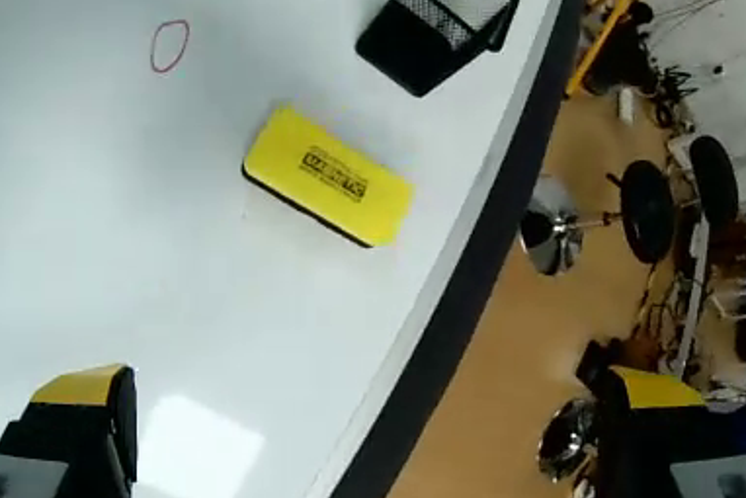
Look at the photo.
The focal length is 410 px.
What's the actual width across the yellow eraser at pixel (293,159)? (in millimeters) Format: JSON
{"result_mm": 52}

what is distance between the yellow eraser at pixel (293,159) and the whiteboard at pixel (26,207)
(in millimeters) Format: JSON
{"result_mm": 188}

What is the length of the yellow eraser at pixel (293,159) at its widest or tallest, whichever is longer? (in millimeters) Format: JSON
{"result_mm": 110}

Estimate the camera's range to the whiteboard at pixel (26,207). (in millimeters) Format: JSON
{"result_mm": 202}

